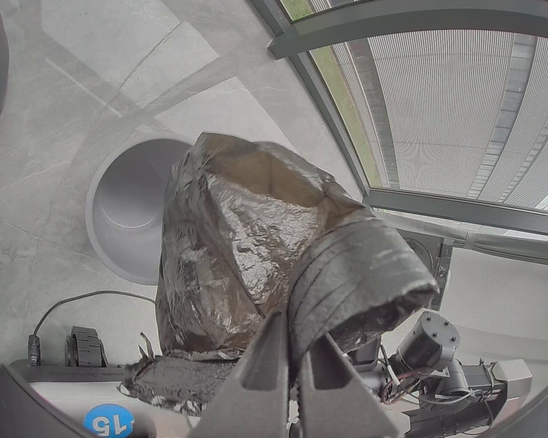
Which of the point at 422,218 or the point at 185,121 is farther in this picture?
the point at 422,218

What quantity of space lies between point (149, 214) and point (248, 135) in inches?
15.86

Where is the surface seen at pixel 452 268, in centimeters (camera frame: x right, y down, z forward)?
(168.2, 52.0, 157.9)

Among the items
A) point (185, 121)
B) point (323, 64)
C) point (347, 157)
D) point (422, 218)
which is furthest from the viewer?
point (422, 218)

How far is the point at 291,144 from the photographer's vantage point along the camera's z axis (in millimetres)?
865

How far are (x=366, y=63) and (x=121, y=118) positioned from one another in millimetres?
878

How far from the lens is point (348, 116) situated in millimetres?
1030

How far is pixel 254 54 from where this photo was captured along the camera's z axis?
1.966 ft

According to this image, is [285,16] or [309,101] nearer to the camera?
[285,16]

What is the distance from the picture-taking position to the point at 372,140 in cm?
114.2

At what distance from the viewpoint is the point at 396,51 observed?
550 millimetres

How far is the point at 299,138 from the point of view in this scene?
0.896 m

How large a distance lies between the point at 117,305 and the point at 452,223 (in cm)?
216.6

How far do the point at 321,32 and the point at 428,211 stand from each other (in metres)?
1.552

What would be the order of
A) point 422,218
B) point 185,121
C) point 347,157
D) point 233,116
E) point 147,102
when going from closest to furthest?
1. point 147,102
2. point 185,121
3. point 233,116
4. point 347,157
5. point 422,218

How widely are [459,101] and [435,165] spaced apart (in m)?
0.552

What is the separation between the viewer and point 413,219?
1666 mm

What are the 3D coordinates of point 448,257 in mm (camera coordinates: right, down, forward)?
(1379, 345, 1345)

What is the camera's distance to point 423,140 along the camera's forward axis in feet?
3.077

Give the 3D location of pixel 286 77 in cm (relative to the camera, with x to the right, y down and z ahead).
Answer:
(4.5, -58.3, 74.6)

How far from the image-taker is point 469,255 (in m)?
1.492

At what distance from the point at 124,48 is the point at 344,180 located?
1.335 m
